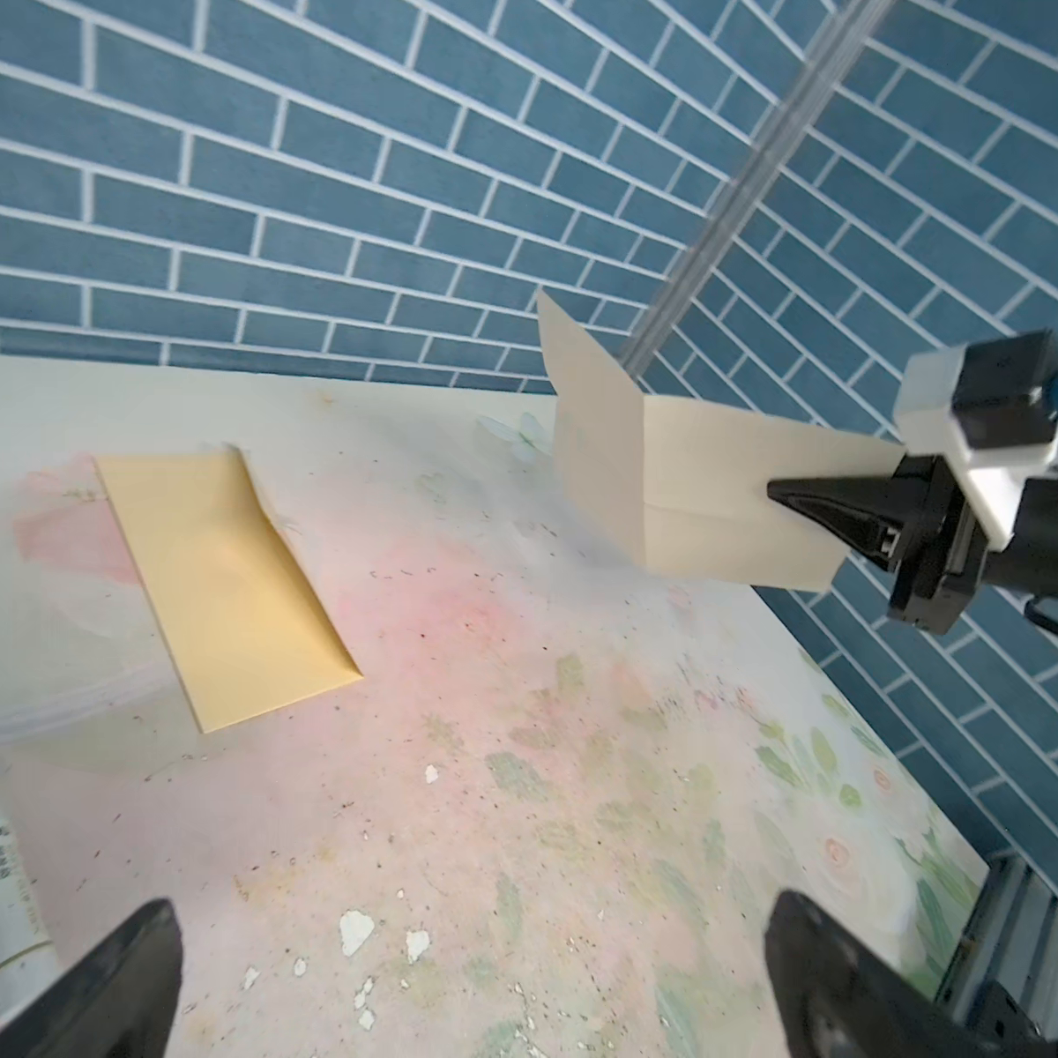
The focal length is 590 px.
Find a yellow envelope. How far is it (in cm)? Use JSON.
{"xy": [259, 651], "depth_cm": 39.3}
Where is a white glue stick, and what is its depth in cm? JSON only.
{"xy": [12, 957], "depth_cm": 23.5}
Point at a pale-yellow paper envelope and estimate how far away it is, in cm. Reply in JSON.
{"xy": [665, 465], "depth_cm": 37.2}
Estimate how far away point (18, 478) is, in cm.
39.5
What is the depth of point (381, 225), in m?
0.56
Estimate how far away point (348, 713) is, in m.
0.39
